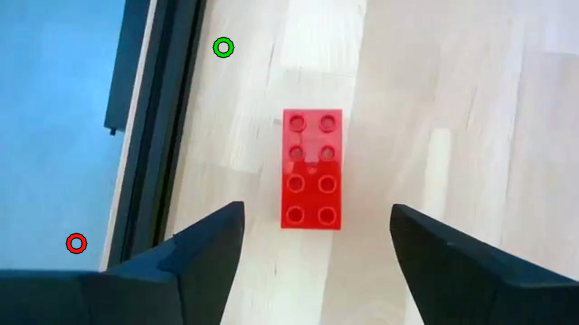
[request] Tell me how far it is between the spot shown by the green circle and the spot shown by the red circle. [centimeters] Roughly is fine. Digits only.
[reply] 113
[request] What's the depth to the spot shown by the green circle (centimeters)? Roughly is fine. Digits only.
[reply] 18
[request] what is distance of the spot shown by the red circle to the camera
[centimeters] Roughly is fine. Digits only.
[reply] 100
